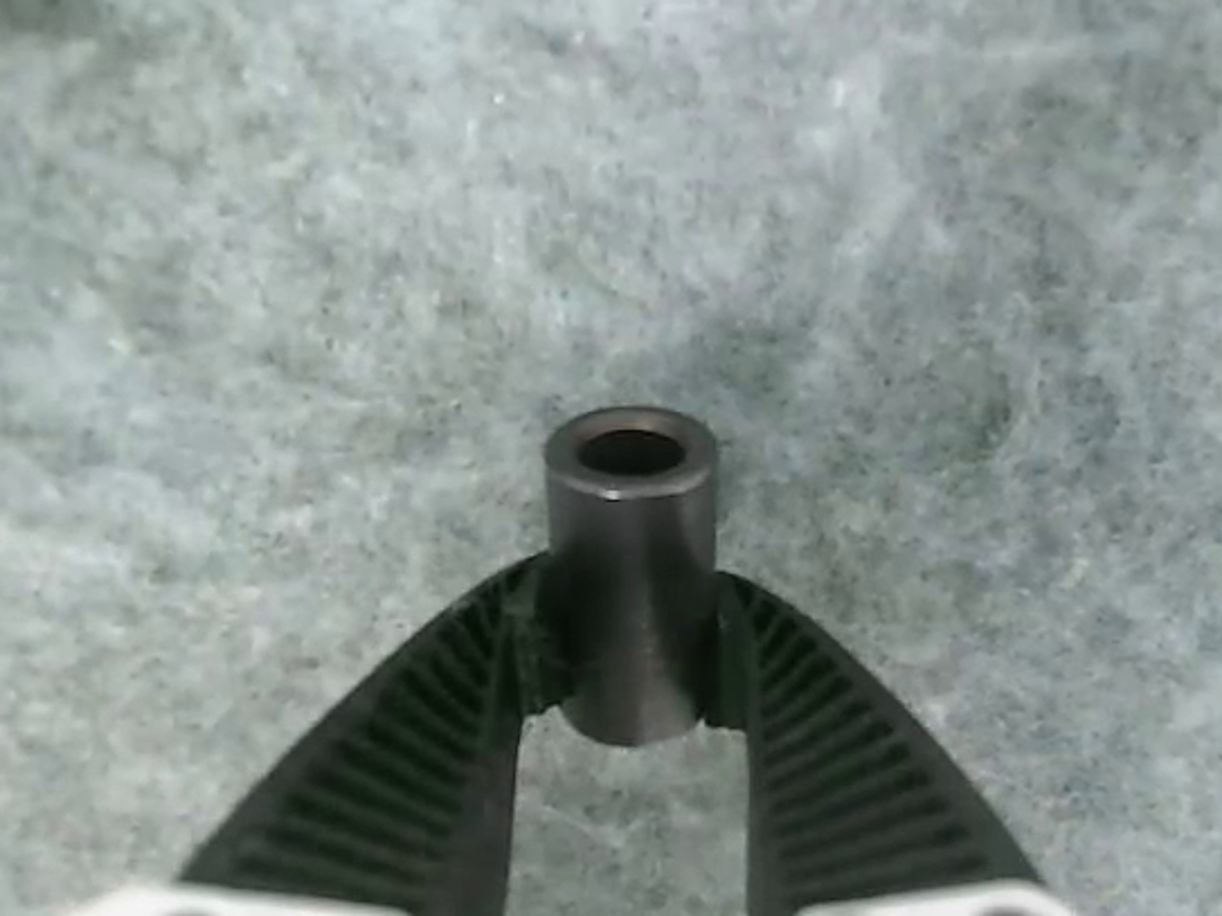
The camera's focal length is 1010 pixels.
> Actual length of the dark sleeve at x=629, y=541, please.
Around 40mm
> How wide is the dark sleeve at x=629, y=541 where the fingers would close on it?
Around 18mm
